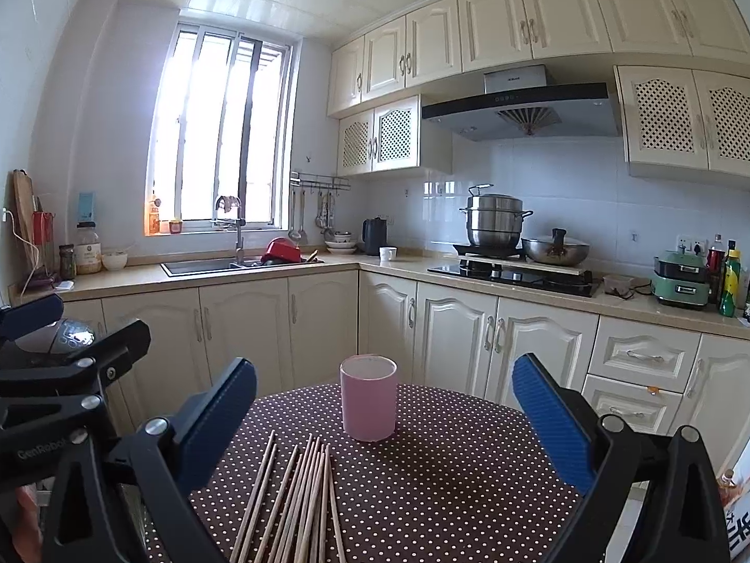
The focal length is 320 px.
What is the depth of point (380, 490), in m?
0.32
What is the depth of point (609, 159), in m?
1.25
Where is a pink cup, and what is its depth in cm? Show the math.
Pixel: (369, 397)
Endpoints: (341, 398), (397, 398)
Size in pixels = 397 − 341 = 56 px
Real size ≈ 7.8 cm
Distance = focal length × real size / size in pixels = 320 × 7.8 / 56 = 44.6 cm
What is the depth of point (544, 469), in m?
0.33
